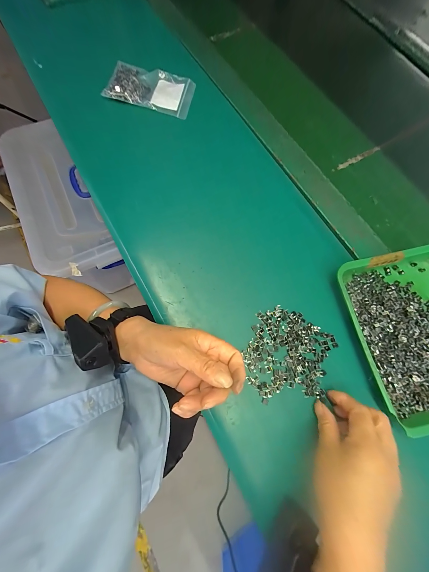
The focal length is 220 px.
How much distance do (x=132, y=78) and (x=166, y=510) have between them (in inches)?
51.46

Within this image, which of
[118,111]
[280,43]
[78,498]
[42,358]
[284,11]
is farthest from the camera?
[280,43]

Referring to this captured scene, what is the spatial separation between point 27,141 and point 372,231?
112.3 cm

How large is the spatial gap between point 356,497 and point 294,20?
1.209 m

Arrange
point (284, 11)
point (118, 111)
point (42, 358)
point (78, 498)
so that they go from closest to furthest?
point (78, 498), point (42, 358), point (118, 111), point (284, 11)

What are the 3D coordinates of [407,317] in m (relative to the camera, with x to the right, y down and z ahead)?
(0.255, 0.042, 0.287)

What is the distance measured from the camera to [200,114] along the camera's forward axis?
395 millimetres

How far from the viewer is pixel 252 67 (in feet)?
2.112

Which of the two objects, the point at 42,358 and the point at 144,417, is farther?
the point at 144,417

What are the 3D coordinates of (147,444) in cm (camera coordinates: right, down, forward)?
(-10.6, 25.3, 34.8)

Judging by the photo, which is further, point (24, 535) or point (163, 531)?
point (163, 531)

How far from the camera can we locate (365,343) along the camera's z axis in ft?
0.902

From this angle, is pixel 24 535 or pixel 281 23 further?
pixel 281 23

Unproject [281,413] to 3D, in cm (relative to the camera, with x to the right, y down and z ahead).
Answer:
(8.3, 15.6, 26.7)

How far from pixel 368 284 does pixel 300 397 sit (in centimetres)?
18.4

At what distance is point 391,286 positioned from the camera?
12.14 inches

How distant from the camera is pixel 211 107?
15.43 inches

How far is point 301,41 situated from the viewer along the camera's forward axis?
81.4 centimetres

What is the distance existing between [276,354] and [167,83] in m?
0.517

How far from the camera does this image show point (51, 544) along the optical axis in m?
0.154

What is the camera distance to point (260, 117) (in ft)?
1.377

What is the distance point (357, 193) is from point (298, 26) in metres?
0.831

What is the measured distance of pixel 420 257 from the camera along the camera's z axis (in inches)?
12.45
